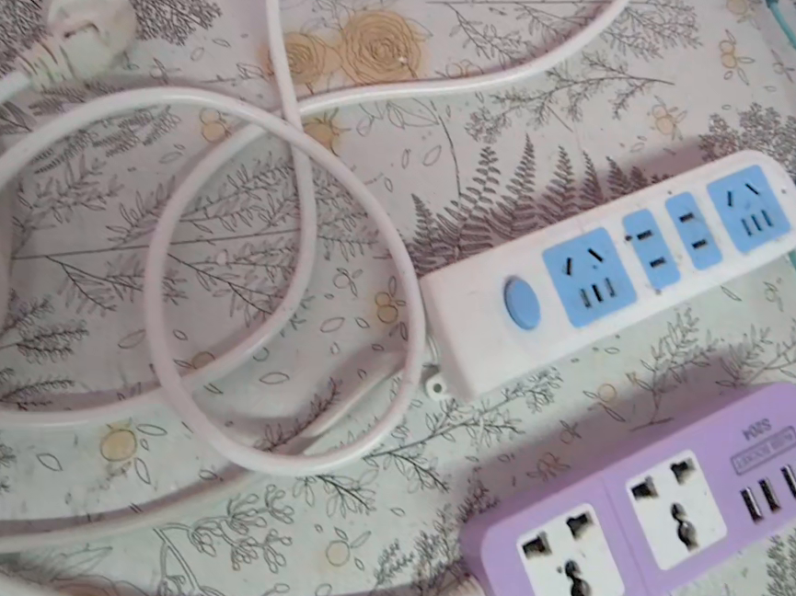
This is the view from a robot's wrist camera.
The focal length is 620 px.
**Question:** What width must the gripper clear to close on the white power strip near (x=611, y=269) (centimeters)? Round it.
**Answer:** 5 cm

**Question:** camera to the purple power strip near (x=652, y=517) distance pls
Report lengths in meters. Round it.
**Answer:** 0.24 m

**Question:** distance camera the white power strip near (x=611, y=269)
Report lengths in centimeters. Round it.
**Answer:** 27 cm

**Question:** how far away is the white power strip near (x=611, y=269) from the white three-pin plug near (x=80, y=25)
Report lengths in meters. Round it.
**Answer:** 0.24 m

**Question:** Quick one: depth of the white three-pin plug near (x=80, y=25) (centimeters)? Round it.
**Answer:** 24 cm

